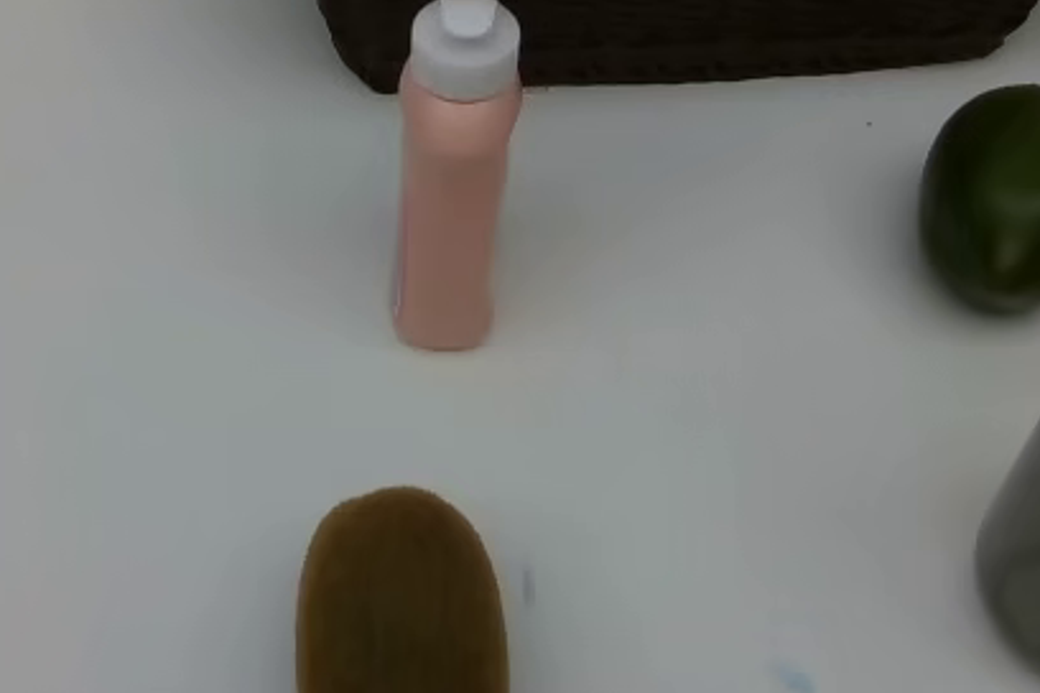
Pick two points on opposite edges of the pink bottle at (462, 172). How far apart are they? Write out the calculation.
Real size ≈ 2.7 cm
Opposite edges: (404, 171), (505, 174)
Size in pixels = √((505 − 404)² + (174 − 171)²) = 101 px
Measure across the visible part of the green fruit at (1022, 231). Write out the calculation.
Real size ≈ 6.6 cm
Opposite edges: (1022, 87), (1022, 312)
Size in pixels = 312 − 87 = 225 px
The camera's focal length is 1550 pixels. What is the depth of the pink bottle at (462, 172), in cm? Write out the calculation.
Depth = focal length × real size ÷ size in pixels = 1550 × 2.7 ÷ 101 = 41.4 cm
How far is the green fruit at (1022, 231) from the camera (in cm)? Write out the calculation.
Depth = focal length × real size ÷ size in pixels = 1550 × 6.6 ÷ 225 = 45.5 cm
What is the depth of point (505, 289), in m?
0.480
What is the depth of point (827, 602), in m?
0.415
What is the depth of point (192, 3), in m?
0.557
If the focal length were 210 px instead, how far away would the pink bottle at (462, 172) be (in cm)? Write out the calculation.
Depth = focal length × real size ÷ size in pixels = 210 × 2.7 ÷ 101 = 5.6 cm
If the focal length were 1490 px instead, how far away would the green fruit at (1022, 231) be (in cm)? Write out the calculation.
Depth = focal length × real size ÷ size in pixels = 1490 × 6.6 ÷ 225 = 43.7 cm
